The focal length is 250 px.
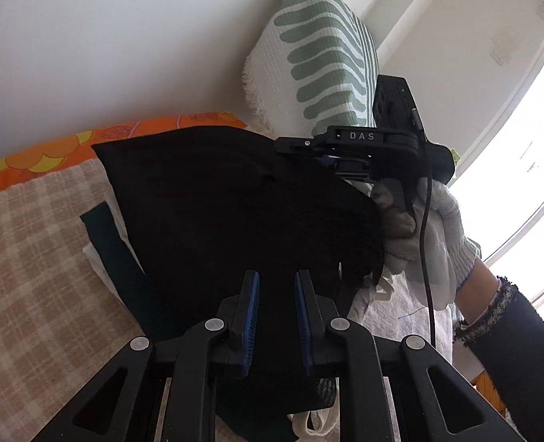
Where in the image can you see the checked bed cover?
(21, 268)

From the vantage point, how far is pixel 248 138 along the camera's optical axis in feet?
0.73

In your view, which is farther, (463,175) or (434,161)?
(463,175)

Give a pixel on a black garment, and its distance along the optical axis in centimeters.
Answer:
(218, 204), 17.2 centimeters

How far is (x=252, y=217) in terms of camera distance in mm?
178

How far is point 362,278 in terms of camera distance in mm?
209

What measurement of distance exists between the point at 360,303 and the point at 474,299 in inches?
5.31

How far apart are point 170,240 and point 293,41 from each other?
0.47 meters

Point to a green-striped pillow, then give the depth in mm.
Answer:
[322, 47], 404 mm

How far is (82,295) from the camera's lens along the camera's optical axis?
0.14m

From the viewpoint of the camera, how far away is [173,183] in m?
0.17

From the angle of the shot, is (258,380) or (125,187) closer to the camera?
(258,380)

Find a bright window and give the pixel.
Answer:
(542, 148)

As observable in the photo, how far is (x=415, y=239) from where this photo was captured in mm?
195

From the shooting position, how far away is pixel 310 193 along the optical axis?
0.697 ft

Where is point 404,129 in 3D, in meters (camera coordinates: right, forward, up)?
(0.119, 0.187, 0.081)

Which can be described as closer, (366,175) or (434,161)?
(434,161)

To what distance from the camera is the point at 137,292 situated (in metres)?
0.13

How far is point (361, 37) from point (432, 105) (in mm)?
675

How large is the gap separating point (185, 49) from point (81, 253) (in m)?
0.38

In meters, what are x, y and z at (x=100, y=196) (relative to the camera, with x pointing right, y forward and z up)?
(-0.167, 0.197, 0.023)
